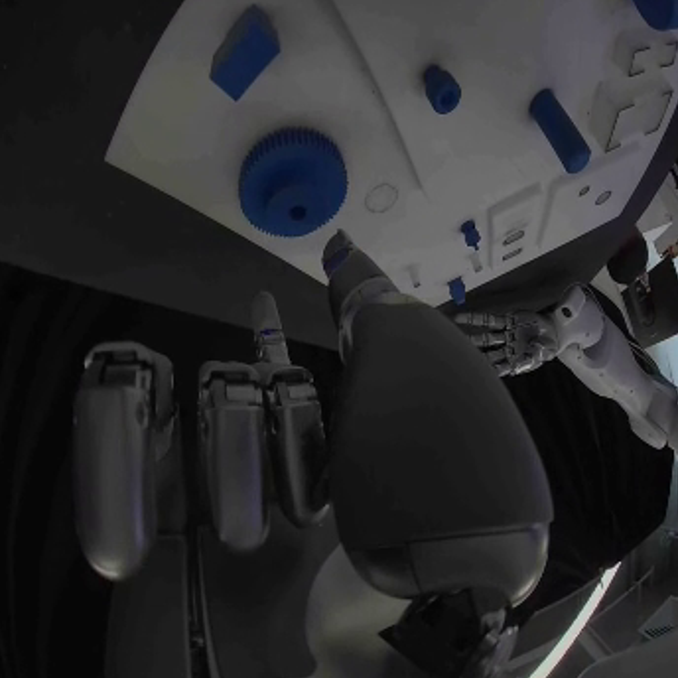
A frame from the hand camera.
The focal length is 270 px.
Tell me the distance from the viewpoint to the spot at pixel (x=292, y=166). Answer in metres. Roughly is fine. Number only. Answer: 0.12
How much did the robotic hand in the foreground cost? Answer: I can't tell from the photo.
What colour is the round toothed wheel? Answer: The toothed wheel is blue.
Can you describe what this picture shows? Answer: A dark robotic hand is reaching toward a pale board holding several blue parts, including a toothed gear, a block and some pegs, with another robotic hand and arm visible to the right.
